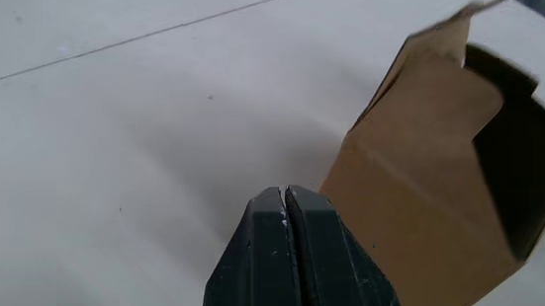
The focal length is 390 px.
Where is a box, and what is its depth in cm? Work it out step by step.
Pixel: (442, 181)
Opposite edges: (390, 69), (517, 269)
Apparent span = √((517 − 390)² + (269 − 69)²) = 237 px
Real span ≈ 7.1 cm
Distance = focal length × real span / apparent span = 390 × 7.1 / 237 = 11.7 cm
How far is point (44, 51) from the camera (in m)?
0.22
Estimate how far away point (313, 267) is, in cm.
6.3
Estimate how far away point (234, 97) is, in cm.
23.6
